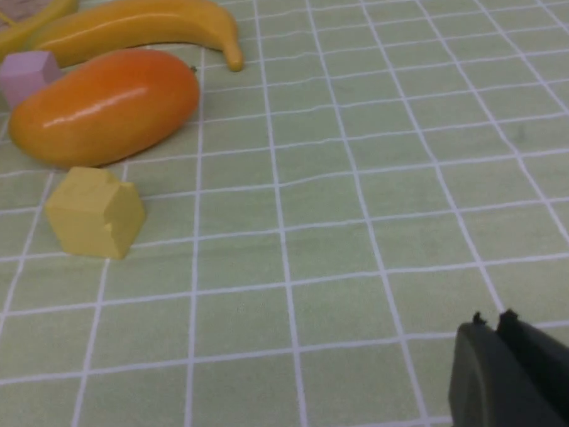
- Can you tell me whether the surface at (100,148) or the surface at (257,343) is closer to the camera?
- the surface at (257,343)
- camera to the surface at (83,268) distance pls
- 12.0 in
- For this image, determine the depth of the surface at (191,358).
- 10.2 in
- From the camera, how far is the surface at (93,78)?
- 13.7 in
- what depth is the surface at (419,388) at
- 9.4 in
